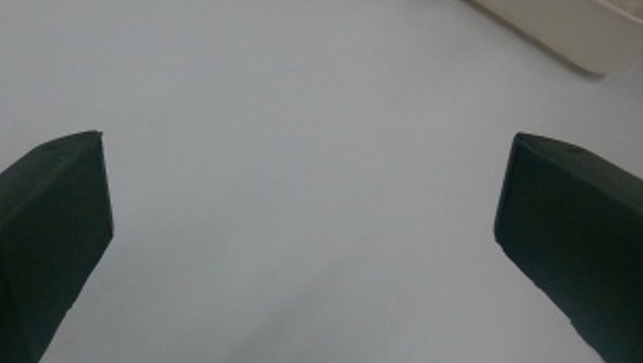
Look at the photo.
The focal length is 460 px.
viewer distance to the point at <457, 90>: 31.7 cm
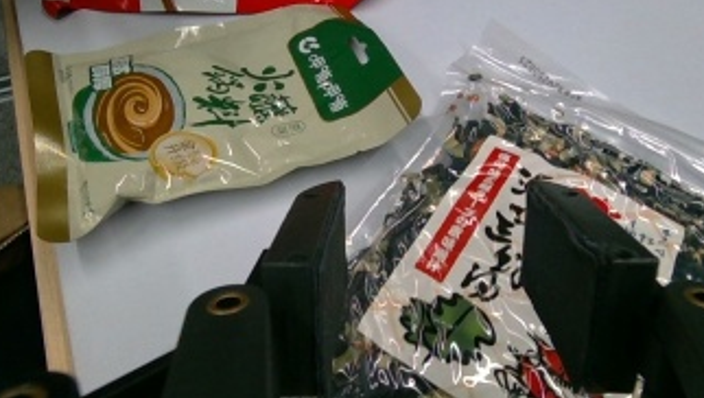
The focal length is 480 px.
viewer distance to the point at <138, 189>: 22.0 cm
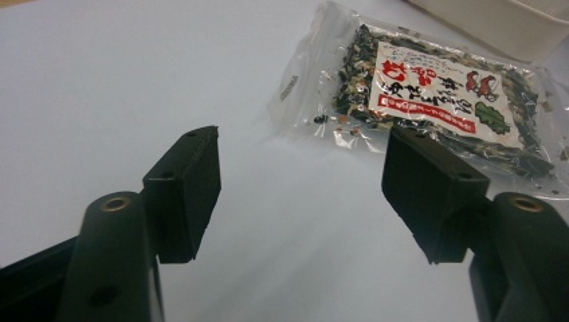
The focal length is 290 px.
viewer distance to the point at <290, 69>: 26.4 cm
